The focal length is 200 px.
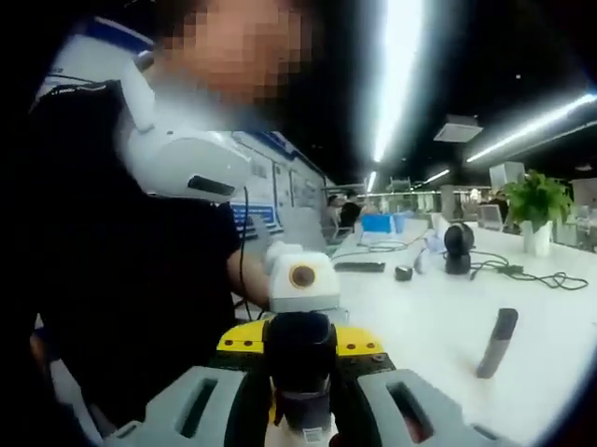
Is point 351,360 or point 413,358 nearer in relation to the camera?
point 351,360

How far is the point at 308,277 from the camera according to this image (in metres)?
0.200

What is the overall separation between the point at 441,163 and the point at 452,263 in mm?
5225

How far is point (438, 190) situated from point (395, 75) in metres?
3.658

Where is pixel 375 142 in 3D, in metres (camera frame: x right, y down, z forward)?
(1.450, -1.893, 3.785)

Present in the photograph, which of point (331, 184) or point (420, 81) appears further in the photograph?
point (331, 184)

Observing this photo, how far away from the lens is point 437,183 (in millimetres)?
4355

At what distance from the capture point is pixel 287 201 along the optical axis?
130.32 inches

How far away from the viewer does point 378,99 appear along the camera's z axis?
228.3 cm

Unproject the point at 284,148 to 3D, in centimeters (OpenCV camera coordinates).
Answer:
(-42.7, -144.5, 328.5)

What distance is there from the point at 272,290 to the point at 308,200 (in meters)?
4.222

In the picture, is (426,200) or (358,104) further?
(426,200)

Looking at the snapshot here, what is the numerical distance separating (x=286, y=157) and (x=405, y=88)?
2.331 m

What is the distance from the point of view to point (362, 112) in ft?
8.916

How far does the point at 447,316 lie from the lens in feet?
0.818

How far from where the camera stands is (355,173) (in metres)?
5.459

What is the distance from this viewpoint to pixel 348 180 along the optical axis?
5.474 metres

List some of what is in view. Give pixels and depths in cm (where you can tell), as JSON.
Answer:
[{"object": "table", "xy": [420, 326], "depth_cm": 24.6}, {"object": "dark shirt", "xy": [131, 298]}, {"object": "potted plant", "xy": [536, 200]}, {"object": "dark cap", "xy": [300, 358], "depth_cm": 7.4}, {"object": "light bottle", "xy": [303, 433]}]
